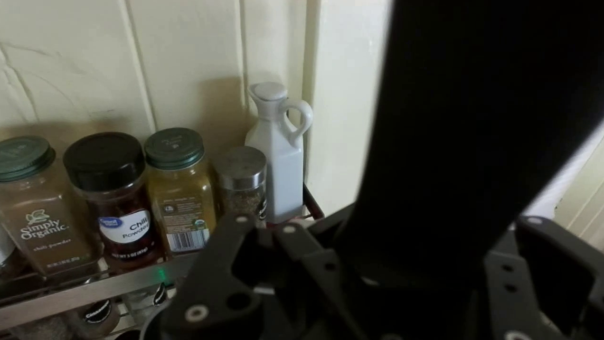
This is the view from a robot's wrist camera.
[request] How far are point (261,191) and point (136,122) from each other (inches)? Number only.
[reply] 5
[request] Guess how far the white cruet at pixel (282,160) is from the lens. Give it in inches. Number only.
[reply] 12
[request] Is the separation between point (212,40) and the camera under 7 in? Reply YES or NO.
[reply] NO
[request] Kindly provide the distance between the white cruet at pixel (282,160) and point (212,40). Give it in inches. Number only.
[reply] 5
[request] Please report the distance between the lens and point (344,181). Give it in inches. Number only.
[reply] 17
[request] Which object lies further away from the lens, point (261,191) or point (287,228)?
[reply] point (261,191)
